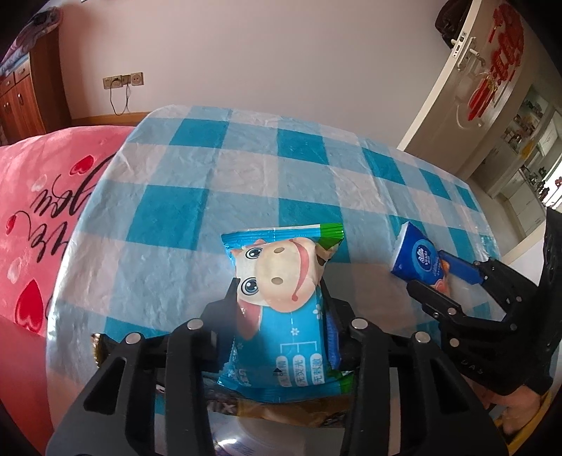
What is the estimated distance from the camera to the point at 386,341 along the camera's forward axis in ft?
0.210

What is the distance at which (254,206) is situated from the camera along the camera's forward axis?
6.61 inches

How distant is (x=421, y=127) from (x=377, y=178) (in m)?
0.857

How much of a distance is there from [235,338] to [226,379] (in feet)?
0.072

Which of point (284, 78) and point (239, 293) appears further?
point (284, 78)

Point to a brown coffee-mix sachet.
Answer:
[281,410]

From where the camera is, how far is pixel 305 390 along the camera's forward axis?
0.241 feet

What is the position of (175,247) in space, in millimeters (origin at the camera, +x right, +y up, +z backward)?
(-70, -12, -135)

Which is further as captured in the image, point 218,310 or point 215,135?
point 215,135

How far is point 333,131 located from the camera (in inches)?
10.40

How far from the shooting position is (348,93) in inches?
40.65

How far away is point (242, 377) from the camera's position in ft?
0.253

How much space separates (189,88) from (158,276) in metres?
1.311

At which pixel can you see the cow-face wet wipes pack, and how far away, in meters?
[281,309], 0.089 meters

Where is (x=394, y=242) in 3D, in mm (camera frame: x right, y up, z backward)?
(110, -12, -181)

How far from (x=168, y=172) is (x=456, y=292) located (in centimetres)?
31.2

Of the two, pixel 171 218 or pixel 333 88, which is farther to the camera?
pixel 333 88

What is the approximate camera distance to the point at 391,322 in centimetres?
13.7

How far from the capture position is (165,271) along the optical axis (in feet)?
0.408
